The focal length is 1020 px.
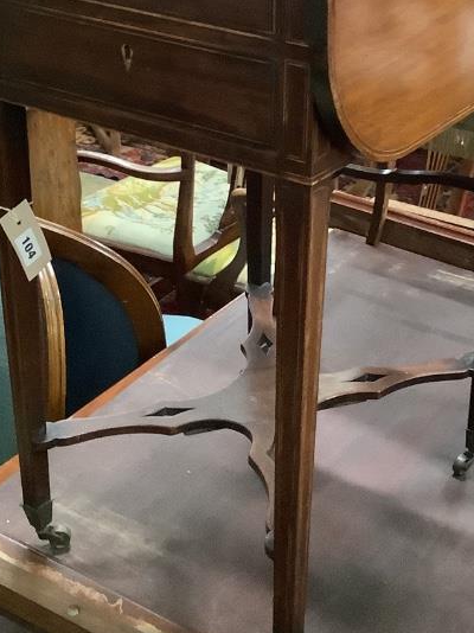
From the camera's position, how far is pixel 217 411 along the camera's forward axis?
46.5 inches

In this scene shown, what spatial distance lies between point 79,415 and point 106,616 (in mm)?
388

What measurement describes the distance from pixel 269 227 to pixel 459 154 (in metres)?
0.34

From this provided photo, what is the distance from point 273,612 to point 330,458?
1.07 feet

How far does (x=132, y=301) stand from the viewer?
56.7 inches

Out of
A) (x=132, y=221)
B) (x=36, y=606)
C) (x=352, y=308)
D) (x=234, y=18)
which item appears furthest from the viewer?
(x=132, y=221)

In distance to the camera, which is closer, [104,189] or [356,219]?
[356,219]

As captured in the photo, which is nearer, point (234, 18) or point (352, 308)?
point (234, 18)

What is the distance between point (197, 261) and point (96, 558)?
1046 mm

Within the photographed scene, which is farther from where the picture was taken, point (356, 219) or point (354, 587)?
point (356, 219)

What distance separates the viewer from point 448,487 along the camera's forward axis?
130cm

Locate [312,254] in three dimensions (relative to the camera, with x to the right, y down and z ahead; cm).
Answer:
(6, -5, 81)

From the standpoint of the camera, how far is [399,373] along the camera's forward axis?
121 cm

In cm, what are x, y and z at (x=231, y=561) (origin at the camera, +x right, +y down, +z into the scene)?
(-1, 28, 119)

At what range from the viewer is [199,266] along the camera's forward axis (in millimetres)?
2196

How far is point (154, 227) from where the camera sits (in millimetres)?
2261

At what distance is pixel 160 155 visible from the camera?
139 inches

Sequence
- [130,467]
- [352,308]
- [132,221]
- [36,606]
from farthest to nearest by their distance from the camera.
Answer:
[132,221], [352,308], [130,467], [36,606]

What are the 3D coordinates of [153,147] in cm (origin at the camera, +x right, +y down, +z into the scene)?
(-29, -58, 348)

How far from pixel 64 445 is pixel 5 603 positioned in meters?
0.18

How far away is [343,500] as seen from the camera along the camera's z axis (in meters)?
1.28

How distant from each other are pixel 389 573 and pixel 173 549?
9.8 inches

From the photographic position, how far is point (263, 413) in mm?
1212
